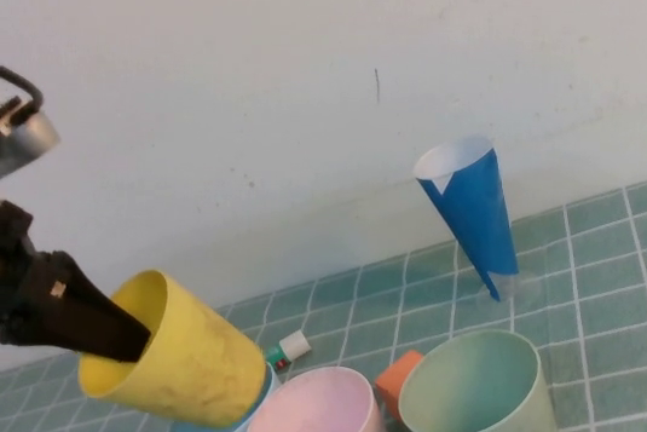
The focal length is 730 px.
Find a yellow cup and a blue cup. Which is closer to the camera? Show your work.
Yellow cup: at (200, 372), depth ~ 40.2 cm
Blue cup: at (457, 174), depth ~ 46.4 cm
Compare the depths: 40.2 < 46.4
Closer to the camera: yellow cup
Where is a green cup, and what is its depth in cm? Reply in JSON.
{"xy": [474, 402], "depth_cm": 41.5}
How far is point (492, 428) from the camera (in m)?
0.341
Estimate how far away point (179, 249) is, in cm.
68.5
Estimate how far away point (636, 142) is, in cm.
56.0
